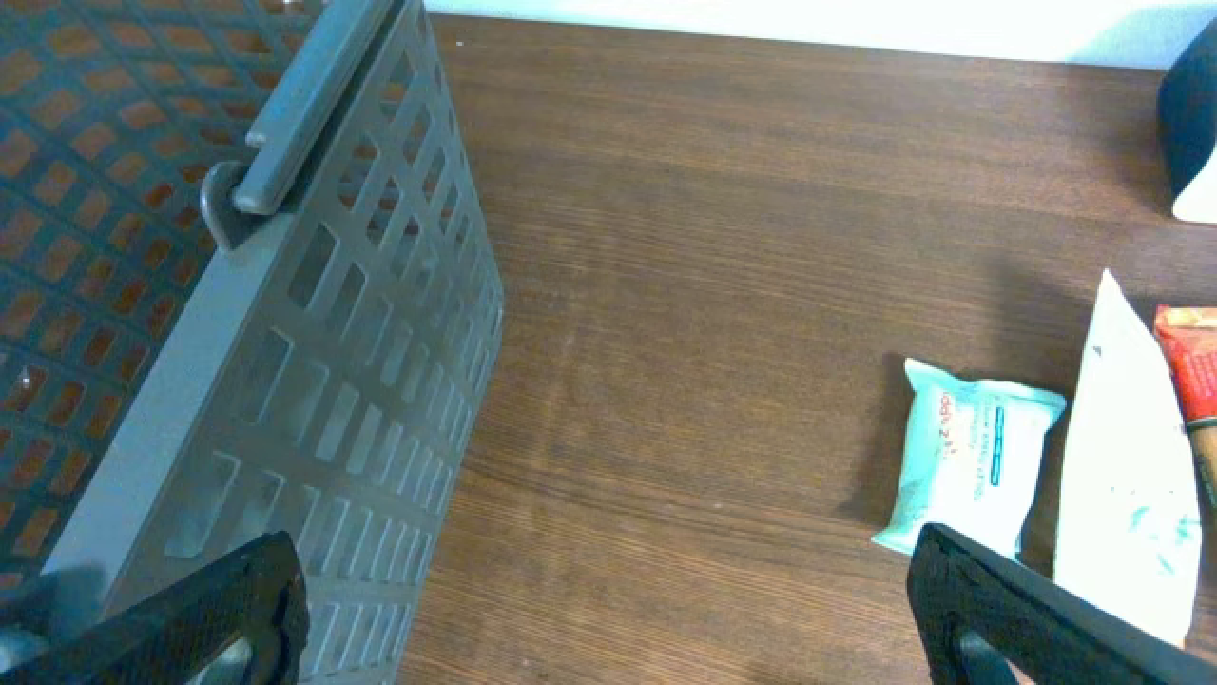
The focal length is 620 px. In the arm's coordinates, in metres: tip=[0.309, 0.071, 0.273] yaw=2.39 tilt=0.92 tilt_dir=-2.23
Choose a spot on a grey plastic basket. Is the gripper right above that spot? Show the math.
Grey plastic basket: pixel (297, 427)
Spot straight below the gripper: (665, 623)
Offset right in the image ~ -0.100 m
Offset up in the image ~ 0.045 m
Image right, in the arm's axes = (cos(yaw), sin(yaw)) = (cos(2.39), sin(2.39)) = (-0.731, 0.683)
Image up, in the arm's axes = (-sin(yaw), cos(yaw)) = (-0.683, -0.731)
Move = offset right * image right + offset up * image up = -0.100 * (-0.731, 0.683) + 0.045 * (-0.683, -0.731) = (0.042, -0.101) m
New position = tip + move = (0.309, 0.071) + (0.042, -0.101) = (0.351, -0.030) m
Length of the move = sqrt(0.042**2 + (-0.101)**2) = 0.109 m
Lined up (within 0.02 m)? 0.109 >= 0.02, so no
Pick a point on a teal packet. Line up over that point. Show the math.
Teal packet: pixel (982, 421)
Spot straight below the gripper: (665, 623)
Offset right in the image ~ 0.178 m
Offset up in the image ~ 0.101 m
Image right, in the arm's axes = (cos(yaw), sin(yaw)) = (cos(2.39), sin(2.39)) = (-0.731, 0.683)
Image up, in the arm's axes = (-sin(yaw), cos(yaw)) = (-0.683, -0.731)
Move = offset right * image right + offset up * image up = 0.178 * (-0.731, 0.683) + 0.101 * (-0.683, -0.731) = (-0.199, 0.048) m
New position = tip + move = (0.309, 0.071) + (-0.199, 0.048) = (0.110, 0.119) m
Length of the move = sqrt((-0.199)**2 + 0.048**2) = 0.205 m
Lined up already (within 0.02 m)? 0.205 >= 0.02, so no
